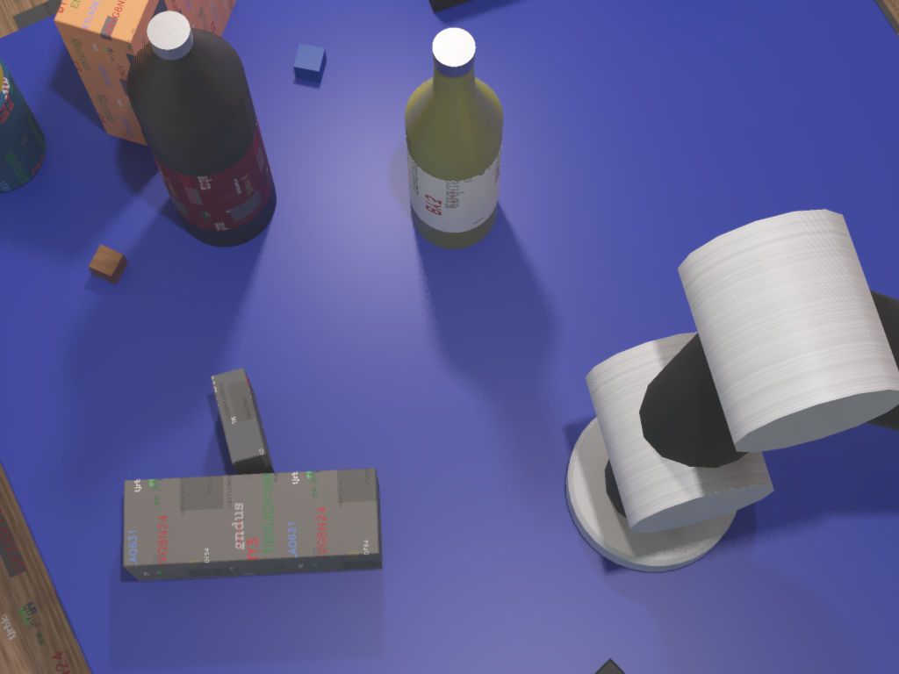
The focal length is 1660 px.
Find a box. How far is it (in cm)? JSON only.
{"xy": [252, 524], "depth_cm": 130.1}
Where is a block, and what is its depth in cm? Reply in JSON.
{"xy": [310, 63], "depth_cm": 147.4}
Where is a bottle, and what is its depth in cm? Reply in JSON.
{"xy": [454, 147], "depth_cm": 125.6}
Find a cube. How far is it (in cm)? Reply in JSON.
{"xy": [108, 264], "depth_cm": 141.8}
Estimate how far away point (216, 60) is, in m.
1.208
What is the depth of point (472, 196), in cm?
133.9
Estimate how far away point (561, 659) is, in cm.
133.8
